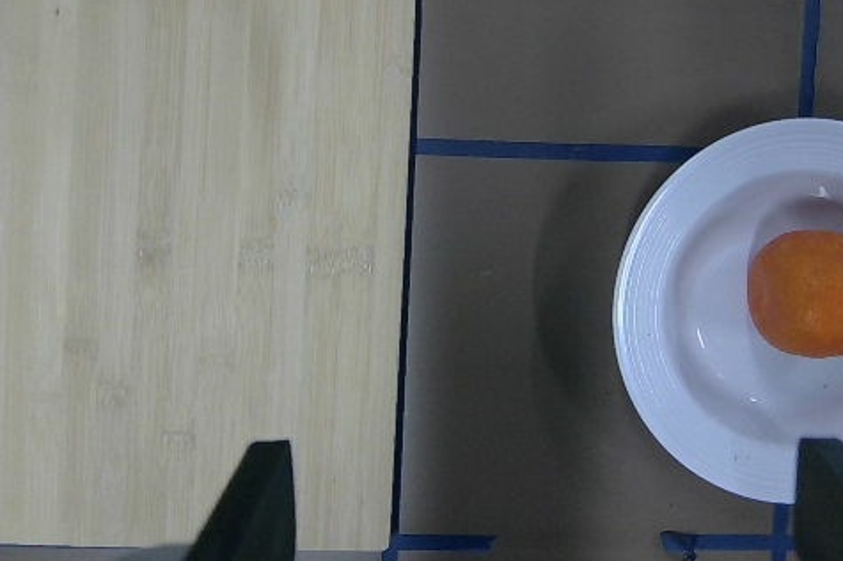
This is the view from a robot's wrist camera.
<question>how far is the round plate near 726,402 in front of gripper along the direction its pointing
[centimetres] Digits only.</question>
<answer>32.1</answer>
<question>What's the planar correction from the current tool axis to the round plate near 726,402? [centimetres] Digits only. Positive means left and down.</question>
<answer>(-13.9, 11.9)</answer>
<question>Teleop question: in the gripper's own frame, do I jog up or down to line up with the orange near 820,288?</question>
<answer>down</answer>
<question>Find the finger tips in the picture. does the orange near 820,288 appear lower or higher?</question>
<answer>higher</answer>
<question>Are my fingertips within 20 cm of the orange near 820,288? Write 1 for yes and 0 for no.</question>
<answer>0</answer>
